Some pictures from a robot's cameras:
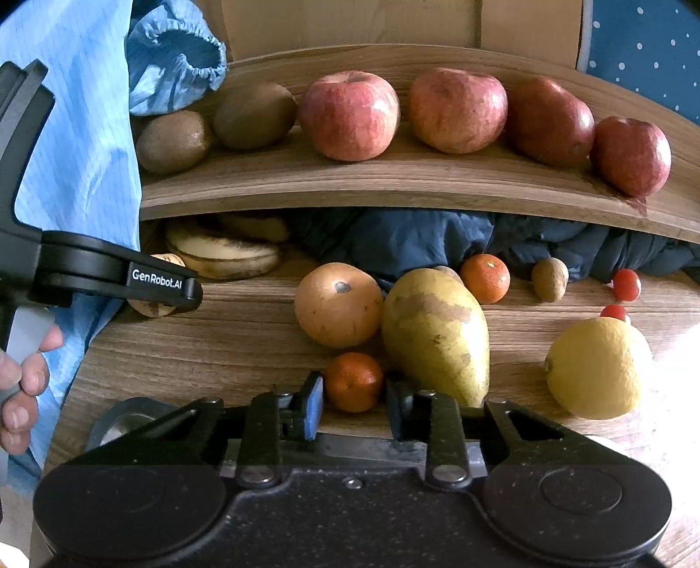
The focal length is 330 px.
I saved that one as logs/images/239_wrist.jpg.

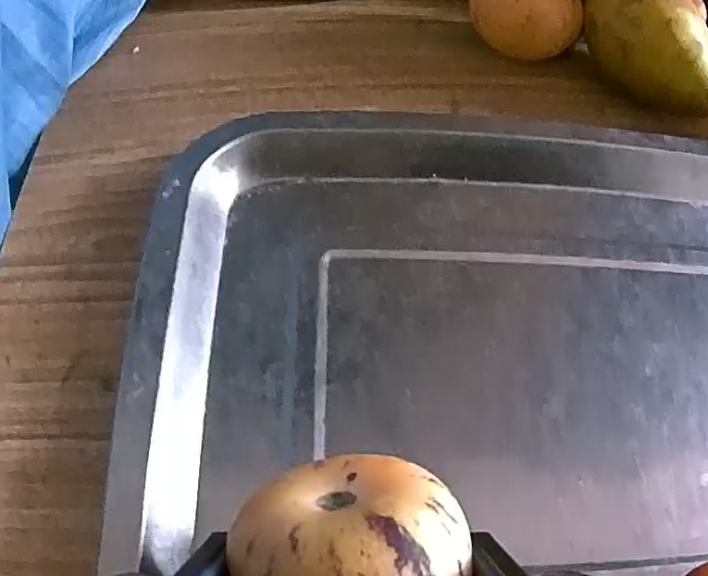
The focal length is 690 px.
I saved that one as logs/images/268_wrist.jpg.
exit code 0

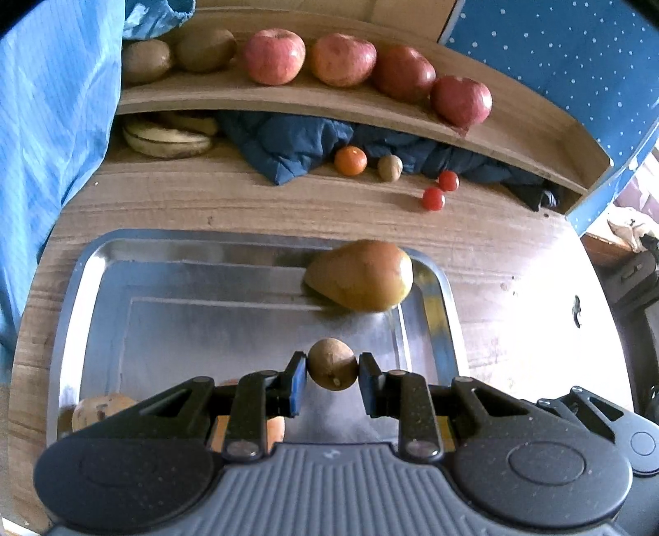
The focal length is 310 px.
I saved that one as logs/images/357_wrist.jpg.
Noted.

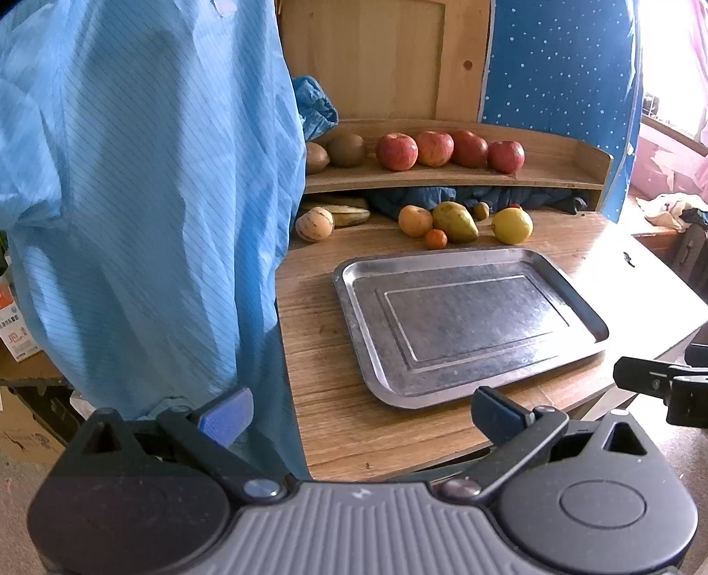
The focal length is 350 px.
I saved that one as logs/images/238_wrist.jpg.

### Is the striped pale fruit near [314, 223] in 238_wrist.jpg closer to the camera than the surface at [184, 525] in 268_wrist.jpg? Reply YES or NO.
NO

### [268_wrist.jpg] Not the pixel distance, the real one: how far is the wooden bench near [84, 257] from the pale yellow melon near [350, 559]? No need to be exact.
Around 157 millimetres

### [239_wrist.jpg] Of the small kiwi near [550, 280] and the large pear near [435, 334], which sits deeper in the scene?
The small kiwi

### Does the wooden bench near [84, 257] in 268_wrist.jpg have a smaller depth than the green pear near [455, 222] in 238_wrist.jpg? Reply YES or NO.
YES

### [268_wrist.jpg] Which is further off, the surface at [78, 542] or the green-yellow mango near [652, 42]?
The green-yellow mango near [652, 42]

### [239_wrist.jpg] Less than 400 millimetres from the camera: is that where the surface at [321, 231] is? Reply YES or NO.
YES

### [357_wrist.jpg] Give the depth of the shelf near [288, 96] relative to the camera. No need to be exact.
Around 245 millimetres

